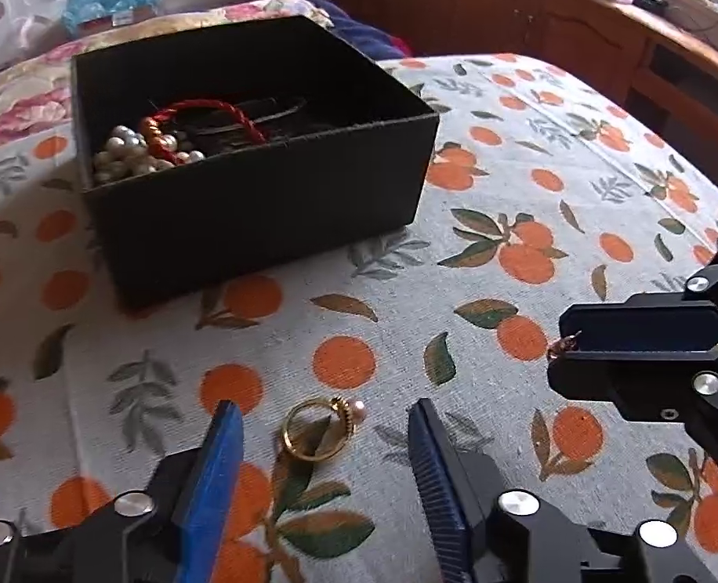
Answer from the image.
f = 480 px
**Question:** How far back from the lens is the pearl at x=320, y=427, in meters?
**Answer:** The pearl at x=320, y=427 sits about 0.145 meters away.

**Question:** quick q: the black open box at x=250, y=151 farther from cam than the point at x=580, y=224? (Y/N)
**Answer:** N

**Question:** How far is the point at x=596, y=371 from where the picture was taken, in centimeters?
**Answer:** 12.4 centimeters from the camera.

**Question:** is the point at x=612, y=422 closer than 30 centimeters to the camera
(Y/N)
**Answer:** Y

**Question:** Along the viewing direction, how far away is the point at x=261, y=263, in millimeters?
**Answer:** Around 181 millimeters.

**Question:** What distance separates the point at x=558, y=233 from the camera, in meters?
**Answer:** Depth: 0.226 meters.

